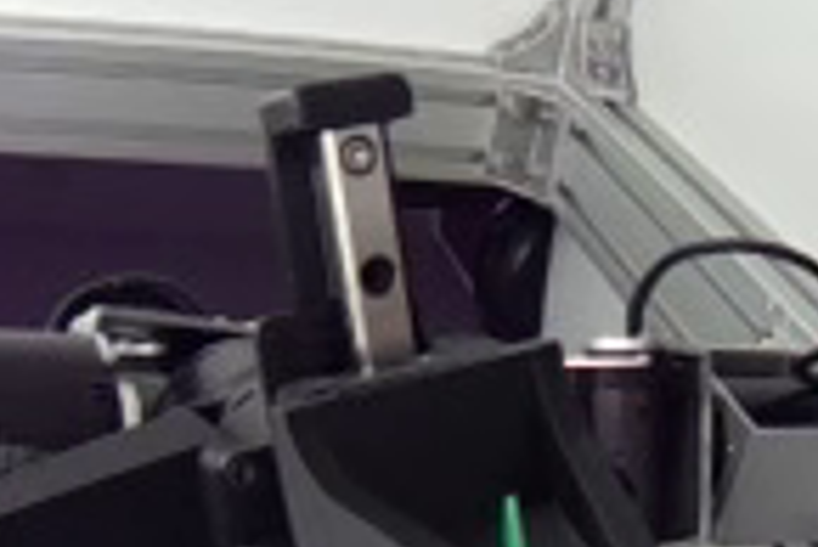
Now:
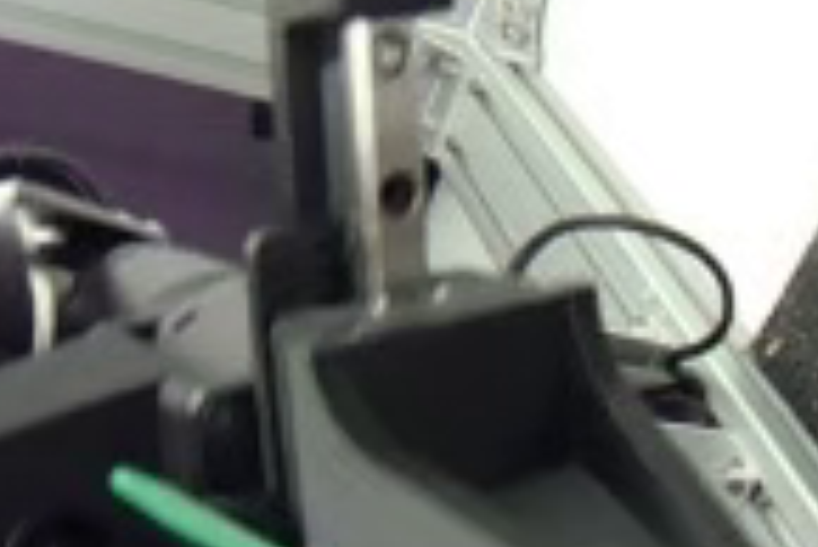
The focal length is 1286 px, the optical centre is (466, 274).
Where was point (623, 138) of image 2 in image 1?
[724, 156]
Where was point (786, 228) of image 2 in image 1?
out of view
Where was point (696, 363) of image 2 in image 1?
out of view
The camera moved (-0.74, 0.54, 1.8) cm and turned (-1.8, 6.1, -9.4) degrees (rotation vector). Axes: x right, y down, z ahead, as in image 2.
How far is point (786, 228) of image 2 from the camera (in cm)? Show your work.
Same point in image 1: out of view, so can't triangulate
Depth ≈ 54.7 cm
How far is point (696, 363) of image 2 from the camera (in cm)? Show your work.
Same point in image 1: out of view, so can't triangulate
Depth ≈ 52.7 cm
